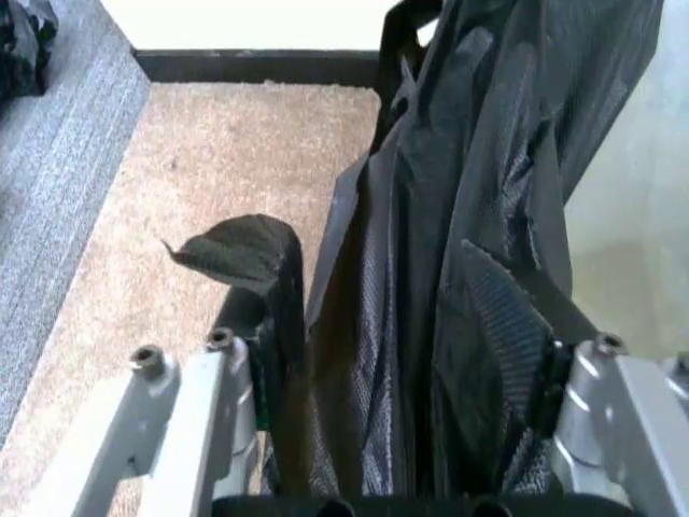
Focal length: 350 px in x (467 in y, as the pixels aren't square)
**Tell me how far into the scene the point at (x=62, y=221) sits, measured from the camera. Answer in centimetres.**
64.0 centimetres.

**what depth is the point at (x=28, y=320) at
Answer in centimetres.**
58.5 centimetres.

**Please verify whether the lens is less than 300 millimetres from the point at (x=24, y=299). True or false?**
False.

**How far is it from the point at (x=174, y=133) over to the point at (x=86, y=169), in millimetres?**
195 millimetres.

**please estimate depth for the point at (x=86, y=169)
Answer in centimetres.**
66.8 centimetres.

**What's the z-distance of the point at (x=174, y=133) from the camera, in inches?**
25.0 inches.

